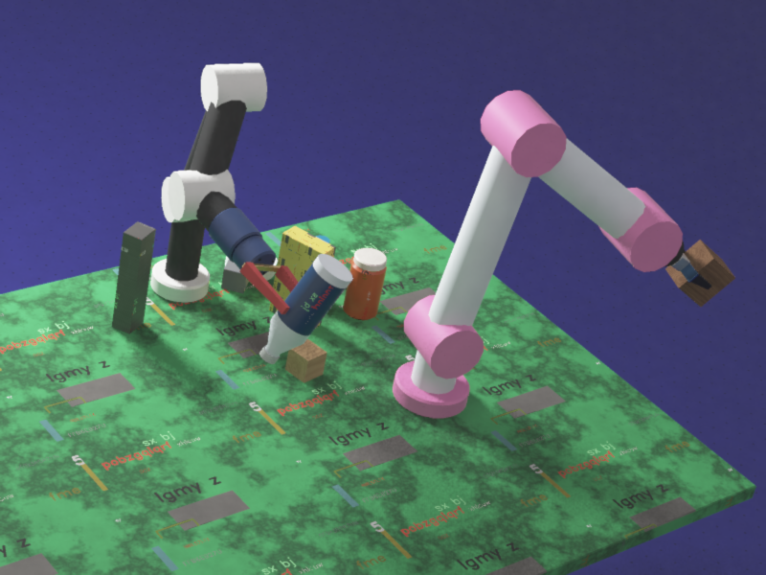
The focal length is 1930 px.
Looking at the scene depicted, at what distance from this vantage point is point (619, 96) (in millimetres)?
6325

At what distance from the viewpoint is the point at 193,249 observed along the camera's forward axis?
11.507 ft

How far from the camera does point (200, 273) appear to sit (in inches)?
140.58

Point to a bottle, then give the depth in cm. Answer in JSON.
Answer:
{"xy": [306, 306], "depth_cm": 302.8}

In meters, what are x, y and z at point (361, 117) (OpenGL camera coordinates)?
(-0.065, 0.516, -5.875)

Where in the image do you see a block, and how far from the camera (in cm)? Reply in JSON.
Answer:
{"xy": [707, 270], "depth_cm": 350.9}

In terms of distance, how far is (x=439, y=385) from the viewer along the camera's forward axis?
11.062ft

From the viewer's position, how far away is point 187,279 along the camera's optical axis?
3.538 m

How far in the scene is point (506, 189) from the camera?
3.184 m

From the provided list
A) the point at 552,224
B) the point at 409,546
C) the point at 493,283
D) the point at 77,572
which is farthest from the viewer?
the point at 552,224

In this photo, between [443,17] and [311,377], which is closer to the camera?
[311,377]

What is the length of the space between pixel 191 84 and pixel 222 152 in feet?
8.890

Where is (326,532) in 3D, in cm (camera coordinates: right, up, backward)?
(-9.0, -38.8, -306.8)

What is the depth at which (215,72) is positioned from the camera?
3.204 meters

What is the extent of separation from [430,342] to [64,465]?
65.6cm

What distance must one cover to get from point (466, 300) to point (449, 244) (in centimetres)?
61.3

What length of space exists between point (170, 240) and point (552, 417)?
760 mm

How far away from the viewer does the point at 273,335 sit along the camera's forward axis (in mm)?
3065

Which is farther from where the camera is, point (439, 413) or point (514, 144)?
point (439, 413)
